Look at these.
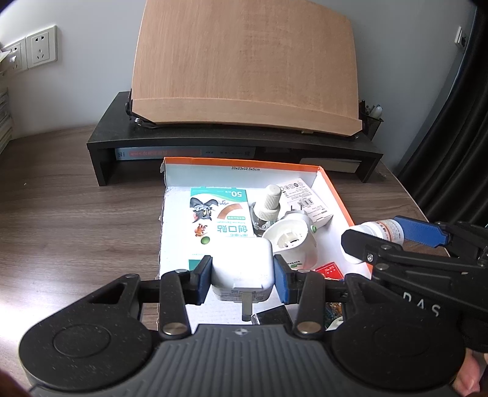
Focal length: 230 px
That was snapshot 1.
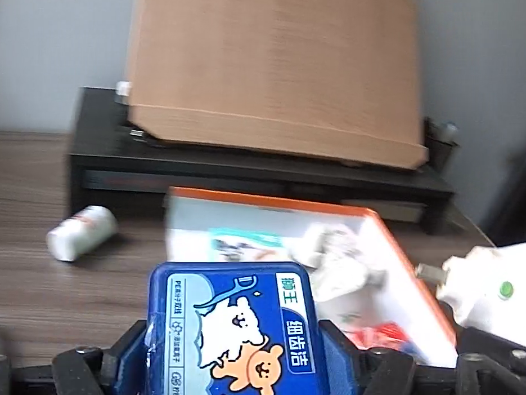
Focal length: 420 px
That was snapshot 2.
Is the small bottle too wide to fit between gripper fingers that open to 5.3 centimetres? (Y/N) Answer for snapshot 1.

N

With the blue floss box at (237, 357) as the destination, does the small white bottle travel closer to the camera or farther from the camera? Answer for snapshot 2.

closer

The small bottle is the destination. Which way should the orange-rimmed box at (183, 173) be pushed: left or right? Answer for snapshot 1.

right

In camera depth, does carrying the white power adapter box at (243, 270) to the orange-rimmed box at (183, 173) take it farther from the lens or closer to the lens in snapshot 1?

farther

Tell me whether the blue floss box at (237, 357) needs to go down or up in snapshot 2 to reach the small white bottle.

up

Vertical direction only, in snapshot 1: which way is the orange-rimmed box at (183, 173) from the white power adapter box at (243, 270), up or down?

up

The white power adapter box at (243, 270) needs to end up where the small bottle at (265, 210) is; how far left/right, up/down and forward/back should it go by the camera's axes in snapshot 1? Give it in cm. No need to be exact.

2 centimetres to the right, 4 centimetres up, 10 centimetres forward

